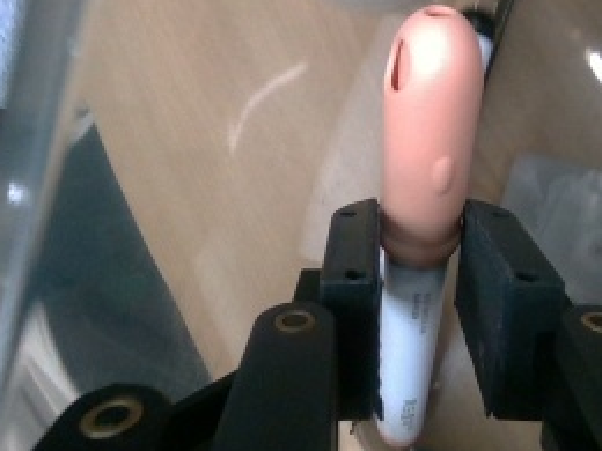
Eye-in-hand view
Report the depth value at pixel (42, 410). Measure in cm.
Approximately 24.2 centimetres.

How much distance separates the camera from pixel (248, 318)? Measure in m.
Approximately 0.201 metres.

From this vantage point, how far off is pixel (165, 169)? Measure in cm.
Approximately 21.5 centimetres.

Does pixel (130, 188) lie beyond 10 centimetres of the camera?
Yes.

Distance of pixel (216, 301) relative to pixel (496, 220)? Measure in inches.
Approximately 5.5 inches.

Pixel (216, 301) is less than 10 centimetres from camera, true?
No.

